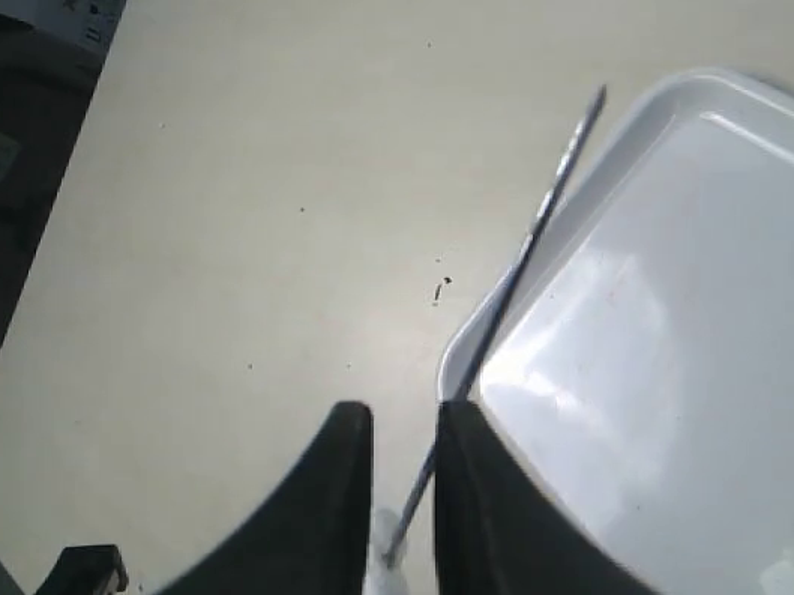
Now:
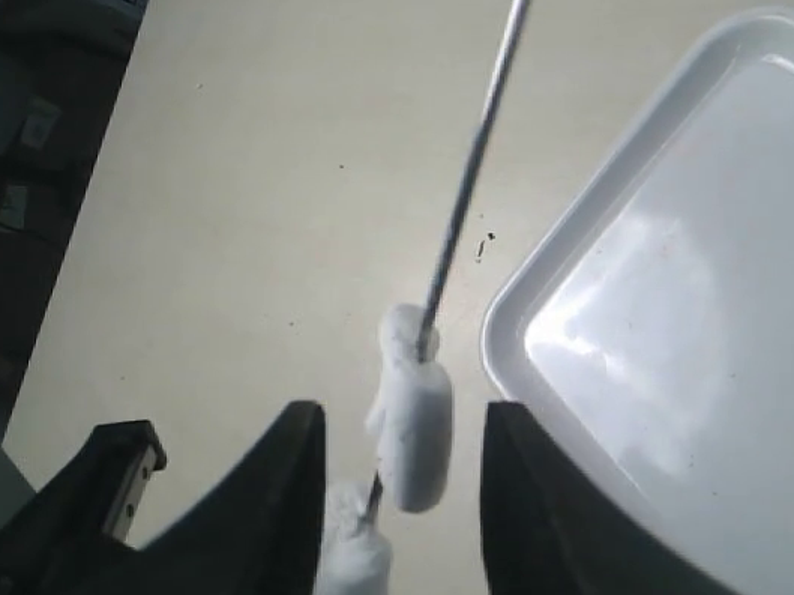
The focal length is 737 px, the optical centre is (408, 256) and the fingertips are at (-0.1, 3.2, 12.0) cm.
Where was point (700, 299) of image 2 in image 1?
[651, 338]
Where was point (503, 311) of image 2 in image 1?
[460, 352]
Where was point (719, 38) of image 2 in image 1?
[660, 95]
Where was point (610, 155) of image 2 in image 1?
[561, 200]
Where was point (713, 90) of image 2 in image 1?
[656, 144]
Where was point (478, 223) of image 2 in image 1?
[434, 267]
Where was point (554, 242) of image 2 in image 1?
[511, 282]
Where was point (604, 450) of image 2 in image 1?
[556, 491]
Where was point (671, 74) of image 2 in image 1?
[616, 127]
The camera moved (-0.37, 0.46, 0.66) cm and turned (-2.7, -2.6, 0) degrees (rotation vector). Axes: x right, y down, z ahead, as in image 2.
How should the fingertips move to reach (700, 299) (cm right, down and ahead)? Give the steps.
Same point in image 1: (651, 338)
Lens distortion: small, but the parallax is too slight for a reliable depth
Estimated depth ≈ 28.4 cm
Right of the camera ≈ 11.1 cm
Down from the camera ≈ 1.6 cm
Offset = (right, down, depth) − fingertips = (11.1, 1.6, 28.4) − (-0.1, 3.2, 12.0) = (11.2, -1.6, 16.4) cm
Between the fingers? no
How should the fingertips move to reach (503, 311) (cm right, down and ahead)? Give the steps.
Same point in image 1: (460, 352)
Lens distortion: small, but the parallax is too slight for a reliable depth
Estimated depth ≈ 34.3 cm
Right of the camera = (x − centre x) × depth / focal length = (503 − 408) × 34.3 / 737 = 4.4 cm
Down from the camera = (y − centre y) × depth / focal length = (311 − 256) × 34.3 / 737 = 2.6 cm
Offset = (right, down, depth) − fingertips = (4.4, 2.6, 34.3) − (-0.1, 3.2, 12.0) = (4.5, -0.6, 22.3) cm
Between the fingers? no
